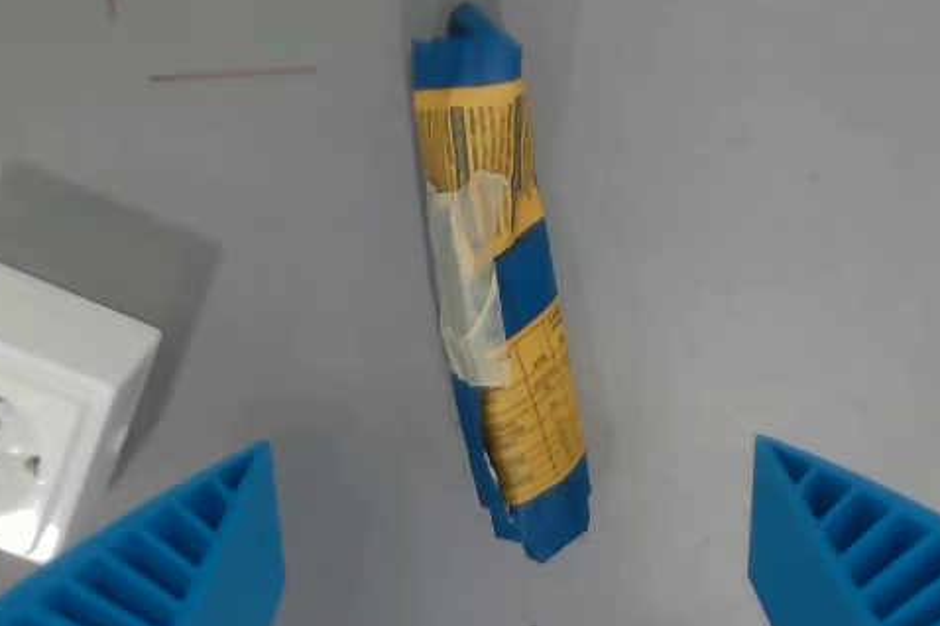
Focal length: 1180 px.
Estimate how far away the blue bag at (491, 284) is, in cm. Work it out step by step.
Physical size ~ 3.4 cm
Edge pixels: (436, 294), (552, 274)
Size in pixels = sqrt((552 - 436)**2 + (294 - 274)**2) = 118 px
Depth = focal length * physical size / size in pixels = 1180 * 3.4 / 118 = 34.0 cm
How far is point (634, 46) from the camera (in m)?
0.32
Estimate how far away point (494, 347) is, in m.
0.32
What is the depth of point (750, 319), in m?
0.36
